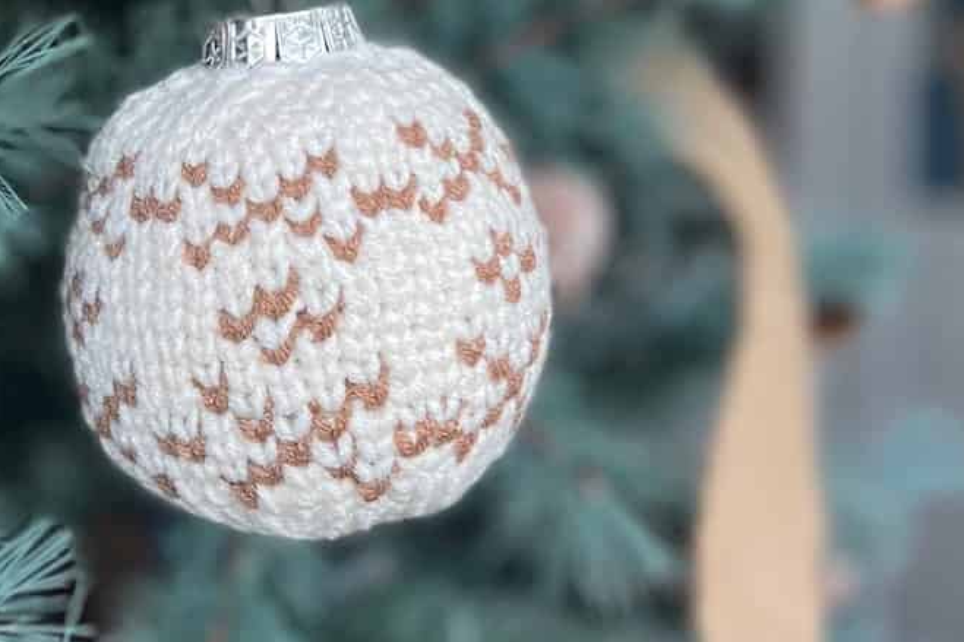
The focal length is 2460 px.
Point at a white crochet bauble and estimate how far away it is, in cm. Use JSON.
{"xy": [307, 288], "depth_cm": 36.0}
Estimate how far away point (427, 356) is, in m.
0.364
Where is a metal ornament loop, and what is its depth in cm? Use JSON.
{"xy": [281, 37], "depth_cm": 38.4}
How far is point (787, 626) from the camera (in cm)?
51.2
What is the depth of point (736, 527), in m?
0.516
